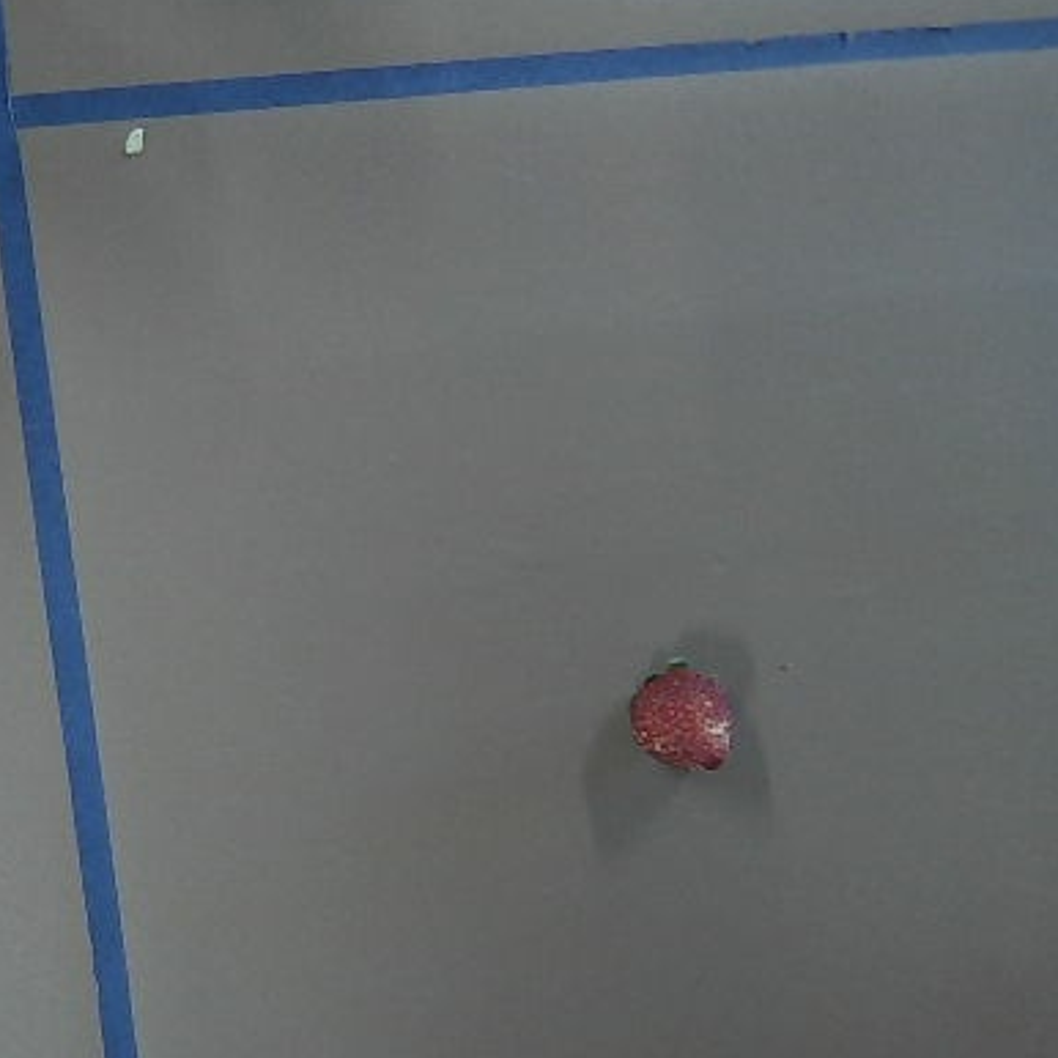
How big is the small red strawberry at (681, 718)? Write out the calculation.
Actual span: about 3.3 cm
Edge pixels: (681, 661), (681, 768)
Span in pixels = 768 - 661 = 107 px
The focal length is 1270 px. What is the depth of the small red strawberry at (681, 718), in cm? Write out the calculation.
Depth = focal length * actual span / span in pixels = 1270 * 3.3 / 107 = 39.2 cm
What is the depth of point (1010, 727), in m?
0.419
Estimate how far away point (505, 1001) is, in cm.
40.3
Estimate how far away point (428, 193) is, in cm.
39.2
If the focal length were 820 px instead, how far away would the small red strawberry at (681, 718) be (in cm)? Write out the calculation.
Depth = focal length * actual span / span in pixels = 820 * 3.3 / 107 = 25.3 cm
